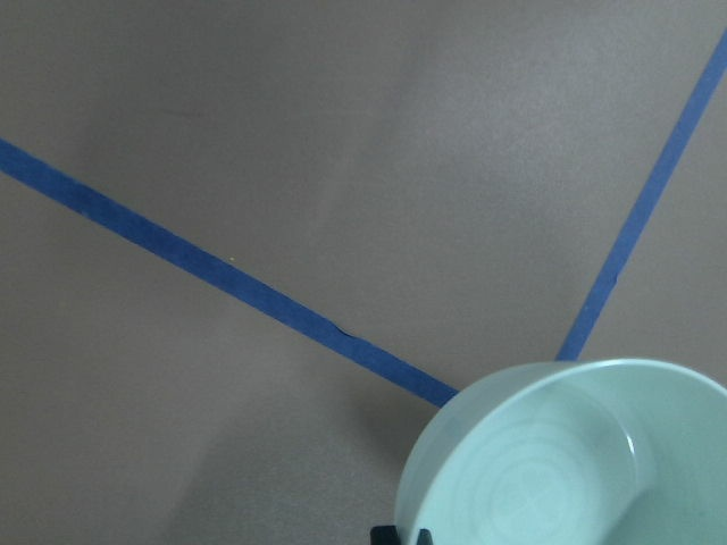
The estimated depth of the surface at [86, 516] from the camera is twenty centimetres.
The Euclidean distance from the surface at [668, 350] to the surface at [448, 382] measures eleven centimetres.
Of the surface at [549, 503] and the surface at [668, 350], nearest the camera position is the surface at [549, 503].
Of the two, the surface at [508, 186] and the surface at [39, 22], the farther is the surface at [508, 186].
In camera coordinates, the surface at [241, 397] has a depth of twenty-one centimetres.
